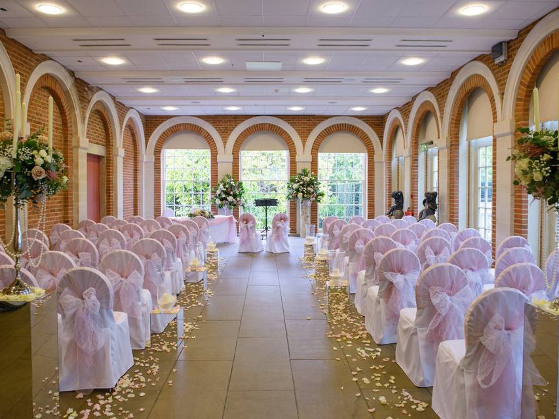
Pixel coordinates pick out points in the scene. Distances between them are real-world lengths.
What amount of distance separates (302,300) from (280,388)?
2913 mm

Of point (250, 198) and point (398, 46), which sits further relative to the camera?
point (250, 198)

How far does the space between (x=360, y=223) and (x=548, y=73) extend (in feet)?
13.8

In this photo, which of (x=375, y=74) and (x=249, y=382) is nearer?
(x=249, y=382)

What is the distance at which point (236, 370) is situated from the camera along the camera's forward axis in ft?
13.7

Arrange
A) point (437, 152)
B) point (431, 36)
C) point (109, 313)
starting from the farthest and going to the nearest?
1. point (437, 152)
2. point (431, 36)
3. point (109, 313)

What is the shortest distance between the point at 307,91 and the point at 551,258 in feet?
26.0

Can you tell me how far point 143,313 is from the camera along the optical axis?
4714 millimetres

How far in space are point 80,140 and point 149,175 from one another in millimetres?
5557

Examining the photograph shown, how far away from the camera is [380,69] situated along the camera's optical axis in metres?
9.14

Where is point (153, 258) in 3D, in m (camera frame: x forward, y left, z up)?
(5.46, 1.47, -0.57)

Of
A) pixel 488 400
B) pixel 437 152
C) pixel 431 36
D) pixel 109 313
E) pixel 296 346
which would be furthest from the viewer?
pixel 437 152

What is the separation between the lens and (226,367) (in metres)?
4.22

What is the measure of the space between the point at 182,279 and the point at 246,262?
2664 mm

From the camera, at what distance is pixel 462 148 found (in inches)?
386

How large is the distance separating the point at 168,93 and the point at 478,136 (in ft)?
23.8

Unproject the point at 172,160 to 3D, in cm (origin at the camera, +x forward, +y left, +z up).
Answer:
(1567, 357, 165)

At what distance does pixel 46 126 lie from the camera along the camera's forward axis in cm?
901

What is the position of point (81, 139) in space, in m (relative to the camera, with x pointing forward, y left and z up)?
(9.80, 4.13, 1.46)

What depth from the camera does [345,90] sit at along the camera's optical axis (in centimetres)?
1110

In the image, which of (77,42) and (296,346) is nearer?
(296,346)

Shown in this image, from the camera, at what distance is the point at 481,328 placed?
277 centimetres

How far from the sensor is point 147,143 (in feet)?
50.0
